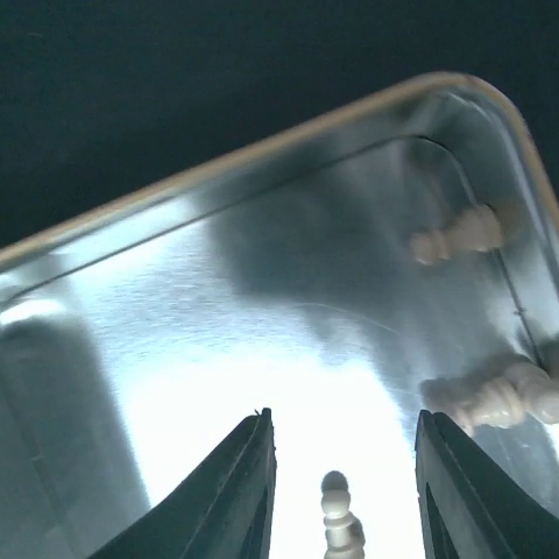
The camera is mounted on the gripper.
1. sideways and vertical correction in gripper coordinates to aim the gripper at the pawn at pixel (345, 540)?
right: 0.1 cm, then down: 8.5 cm
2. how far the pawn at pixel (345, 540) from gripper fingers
about 9.2 cm
